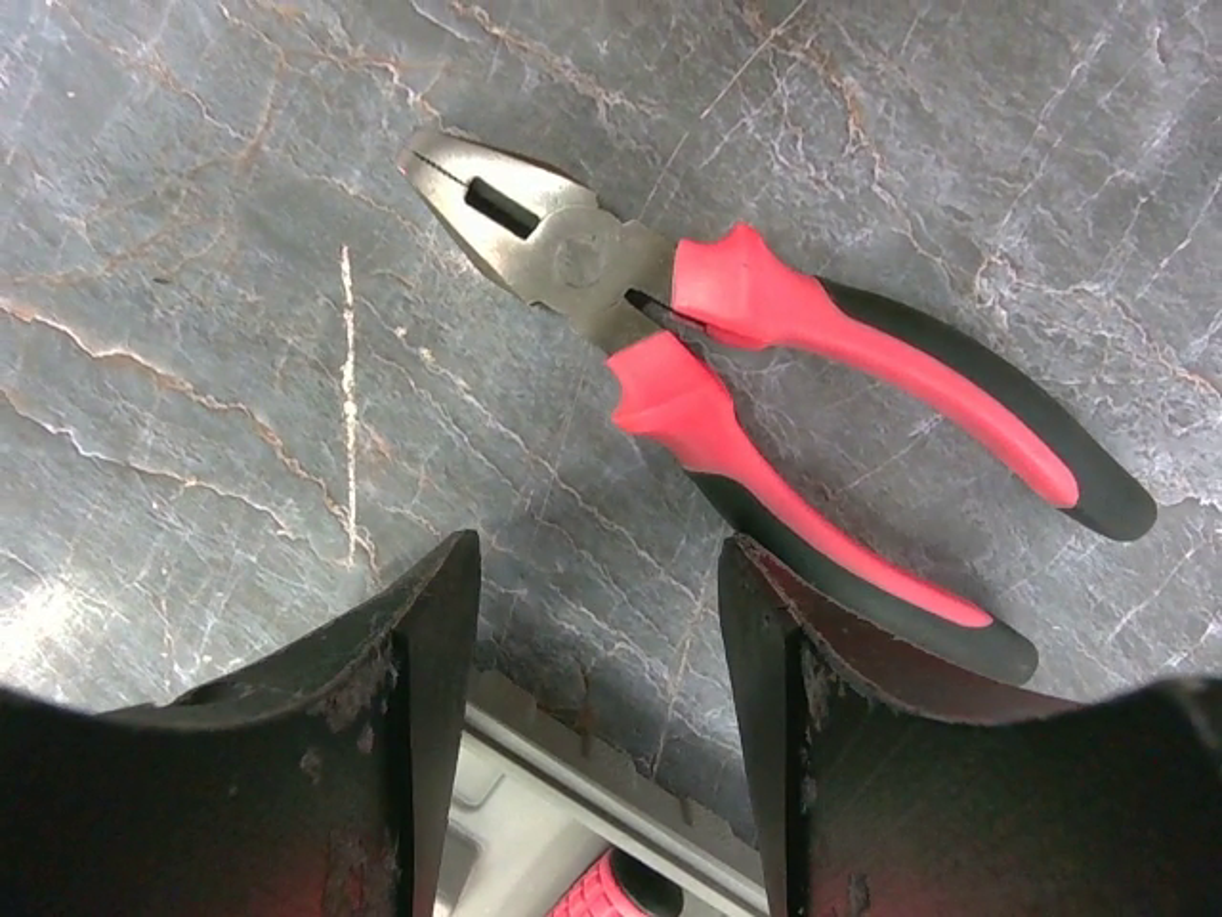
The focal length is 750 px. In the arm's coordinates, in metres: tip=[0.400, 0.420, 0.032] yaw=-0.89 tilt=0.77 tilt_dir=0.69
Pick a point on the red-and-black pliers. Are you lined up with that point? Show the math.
Red-and-black pliers: at (531, 228)
Spot straight below the gripper: (598, 535)
Gap right in the image ≈ -0.011 m
Gap up in the image ≈ 0.061 m
Image right, in the arm's axes = (cos(yaw), sin(yaw)) = (cos(-0.89), sin(-0.89)) = (0.629, -0.777)
Image up, in the arm's axes = (-sin(yaw), cos(yaw)) = (0.777, 0.629)
Move = gap right * image right + gap up * image up = -0.011 * (0.629, -0.777) + 0.061 * (0.777, 0.629) = (0.040, 0.047) m
New position = tip + move = (0.400, 0.420) + (0.040, 0.047) = (0.440, 0.467) m
Length of the move = sqrt(0.040^2 + 0.047^2) = 0.062 m
Lined up (within 0.02 m)? 0.062 >= 0.02, so no
